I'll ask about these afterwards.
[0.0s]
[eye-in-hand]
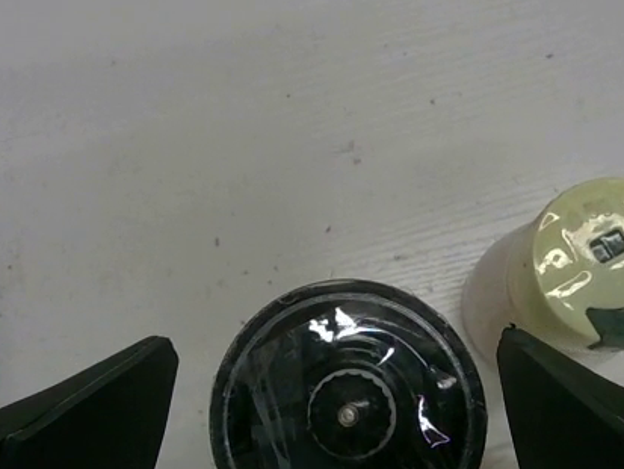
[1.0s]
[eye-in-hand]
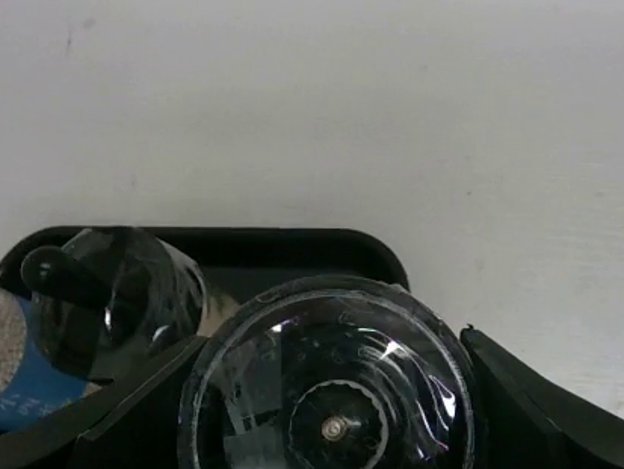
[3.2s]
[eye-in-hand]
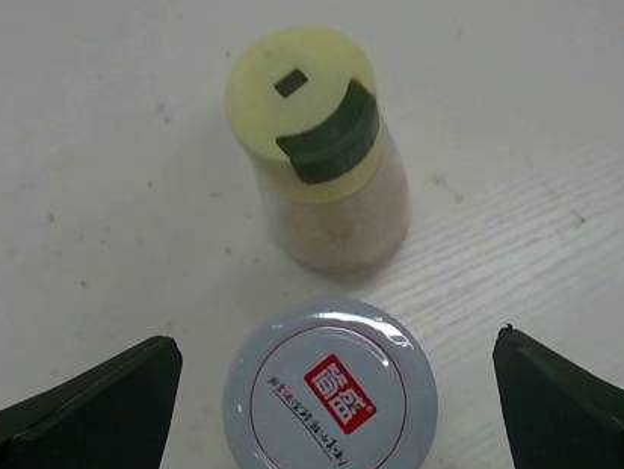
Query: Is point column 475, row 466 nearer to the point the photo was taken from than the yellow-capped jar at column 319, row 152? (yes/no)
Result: No.
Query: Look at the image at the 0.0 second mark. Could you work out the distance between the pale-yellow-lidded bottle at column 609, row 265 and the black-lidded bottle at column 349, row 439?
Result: 8.4cm
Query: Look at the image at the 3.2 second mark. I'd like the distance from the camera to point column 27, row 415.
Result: Estimated at 9.6cm.
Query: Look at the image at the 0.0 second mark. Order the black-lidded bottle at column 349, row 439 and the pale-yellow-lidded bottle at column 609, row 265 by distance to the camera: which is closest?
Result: The black-lidded bottle, it seems.
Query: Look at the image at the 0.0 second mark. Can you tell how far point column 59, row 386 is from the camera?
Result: 11.1cm.
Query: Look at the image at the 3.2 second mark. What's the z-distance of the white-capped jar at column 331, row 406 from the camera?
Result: About 16.3cm from the camera.
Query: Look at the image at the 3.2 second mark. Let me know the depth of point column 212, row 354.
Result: 27.2cm, roughly.
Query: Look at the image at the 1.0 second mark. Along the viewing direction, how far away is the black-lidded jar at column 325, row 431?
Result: The black-lidded jar at column 325, row 431 sits about 11.4cm away.
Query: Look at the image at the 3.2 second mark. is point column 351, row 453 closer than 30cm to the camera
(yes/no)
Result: Yes.
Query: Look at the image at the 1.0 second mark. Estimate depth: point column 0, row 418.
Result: That's 25.8cm.
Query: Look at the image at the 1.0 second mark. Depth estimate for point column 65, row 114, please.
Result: Looks like 42.1cm.
